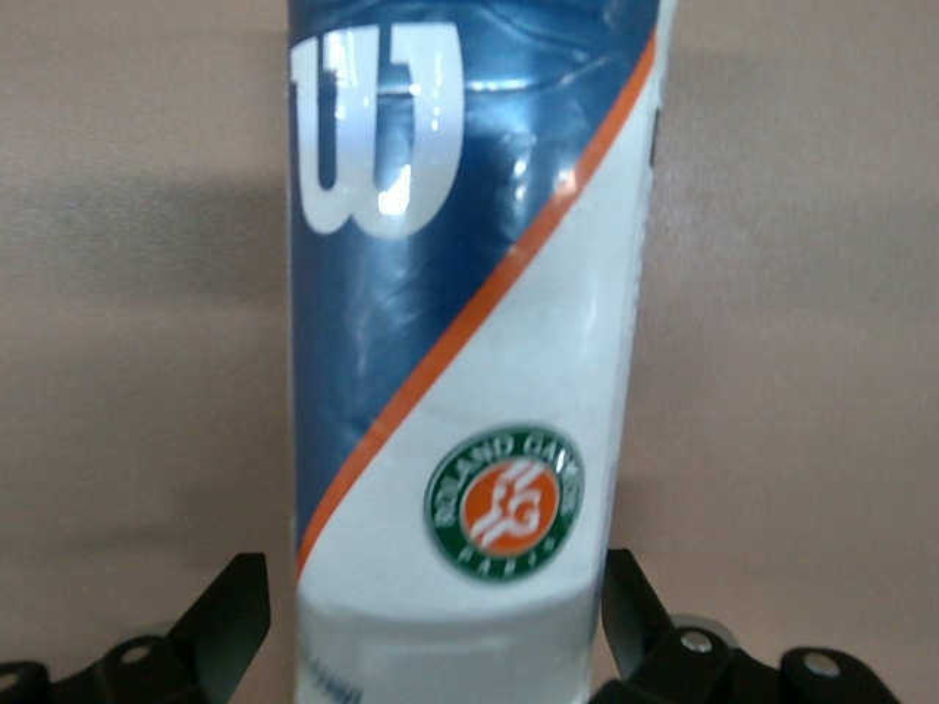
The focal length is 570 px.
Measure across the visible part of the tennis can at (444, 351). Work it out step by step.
Actual size ≈ 6.6 cm
Edge pixels: (292, 351), (631, 351)
Size in pixels = 631 − 292 = 339 px
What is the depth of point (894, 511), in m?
0.171
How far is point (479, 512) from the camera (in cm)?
10.1
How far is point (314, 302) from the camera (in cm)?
10.0
